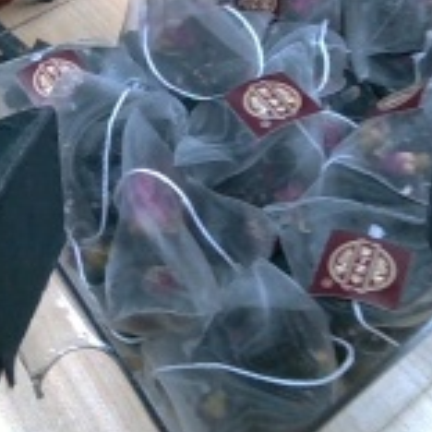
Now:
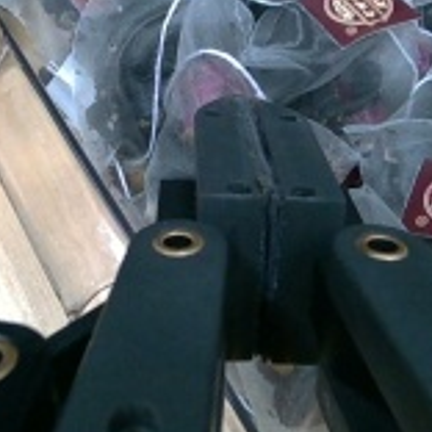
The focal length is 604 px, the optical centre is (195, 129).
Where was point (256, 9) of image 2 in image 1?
[189, 103]
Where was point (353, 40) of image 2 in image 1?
[268, 132]
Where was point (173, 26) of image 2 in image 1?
[118, 121]
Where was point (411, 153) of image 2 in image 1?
[321, 224]
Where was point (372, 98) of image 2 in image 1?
[290, 177]
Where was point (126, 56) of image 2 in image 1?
[78, 149]
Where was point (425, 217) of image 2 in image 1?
[329, 279]
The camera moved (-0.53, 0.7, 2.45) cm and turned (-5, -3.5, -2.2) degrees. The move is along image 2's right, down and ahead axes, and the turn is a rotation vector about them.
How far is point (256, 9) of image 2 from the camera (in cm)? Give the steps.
Same point in image 1: (189, 103)
Lens distortion: small
With the camera's turn undone = (189, 103) rotated by (5, 3.5, 2.2) degrees = (228, 50)
Parallax in y = 50 - 9 = 41 px
Pixels from centre = 50 - 129 = -79 px
Depth = (focal length × move down - pixels from centre × move ahead) / parallax = (604 × 0.7 - (-79) × 2.45) / 41 = (422.8 - (-193.55)) / 41 = 616.35 / 41 = 15.0 cm
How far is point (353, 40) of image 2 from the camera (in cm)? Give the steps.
Same point in image 1: (268, 132)
Lens distortion: small
With the camera's turn undone = (268, 132) rotated by (5, 3.5, 2.2) degrees = (307, 83)
Parallax in x = 307 - 353 = -46 px
Pixels from centre = 307 - 195 = 112 px
Depth = (focal length × move right - pixels from centre × move ahead) / parallax = (604 × (-0.53) - 112 × 2.45) / (-46) = (-320.12 - 274.4) / (-46) = -594.52 / (-46) = 12.9 cm
